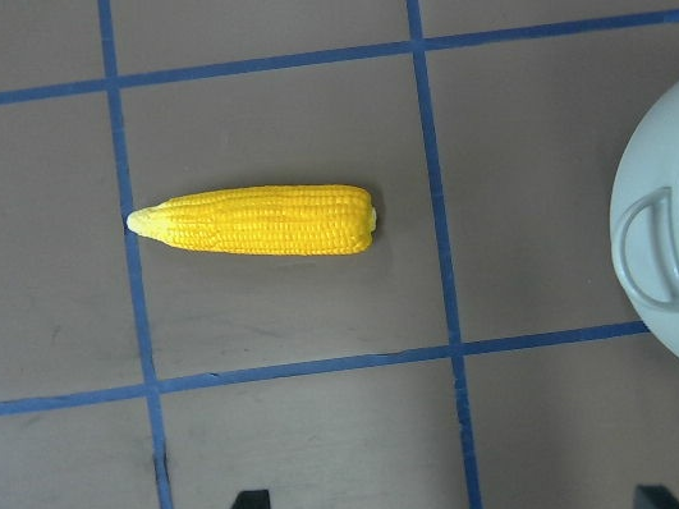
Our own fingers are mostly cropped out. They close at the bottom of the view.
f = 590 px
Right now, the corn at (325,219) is 11.0 in from the gripper tips.
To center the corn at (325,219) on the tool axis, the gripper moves 2.6 in left and 3.1 in up.
